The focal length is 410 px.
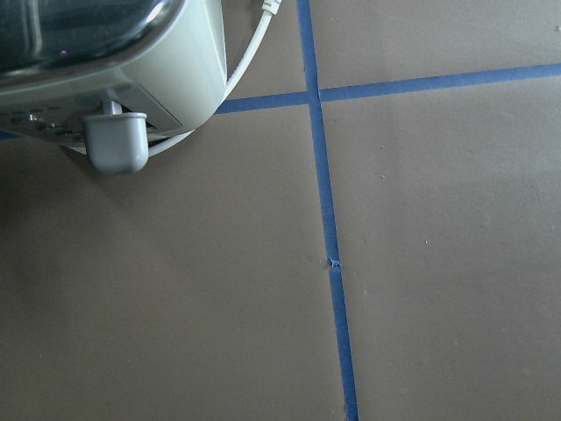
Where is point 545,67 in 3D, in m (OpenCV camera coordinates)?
(0.216, -0.119, 0.331)

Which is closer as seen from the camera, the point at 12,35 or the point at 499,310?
the point at 12,35

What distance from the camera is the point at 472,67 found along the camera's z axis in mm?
328

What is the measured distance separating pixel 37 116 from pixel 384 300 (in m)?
0.268

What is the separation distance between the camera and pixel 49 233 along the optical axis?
1.027ft

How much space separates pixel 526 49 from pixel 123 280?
0.372m

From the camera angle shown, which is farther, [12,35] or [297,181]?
[297,181]

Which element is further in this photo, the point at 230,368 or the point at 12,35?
the point at 230,368

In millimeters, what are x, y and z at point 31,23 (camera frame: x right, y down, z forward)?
(-84, -64, 136)

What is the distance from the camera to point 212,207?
32.0 centimetres

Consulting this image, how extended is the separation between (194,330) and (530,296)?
10.89 inches

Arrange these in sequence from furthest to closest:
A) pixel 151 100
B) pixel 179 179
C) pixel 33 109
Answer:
pixel 179 179 → pixel 151 100 → pixel 33 109

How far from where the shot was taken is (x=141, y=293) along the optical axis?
1.045ft

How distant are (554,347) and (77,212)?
0.402 metres

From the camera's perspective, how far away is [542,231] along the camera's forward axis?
335mm

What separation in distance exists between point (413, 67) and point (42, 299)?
0.342 meters

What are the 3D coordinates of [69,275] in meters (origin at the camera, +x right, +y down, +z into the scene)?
(-0.163, 0.049, 0.315)

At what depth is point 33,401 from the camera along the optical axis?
31.6 cm

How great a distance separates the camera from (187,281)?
0.320 m

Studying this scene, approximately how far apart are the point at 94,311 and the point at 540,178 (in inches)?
14.71

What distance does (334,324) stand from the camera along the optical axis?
12.91 inches

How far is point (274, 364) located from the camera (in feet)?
1.069

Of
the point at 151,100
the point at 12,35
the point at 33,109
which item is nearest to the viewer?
the point at 12,35
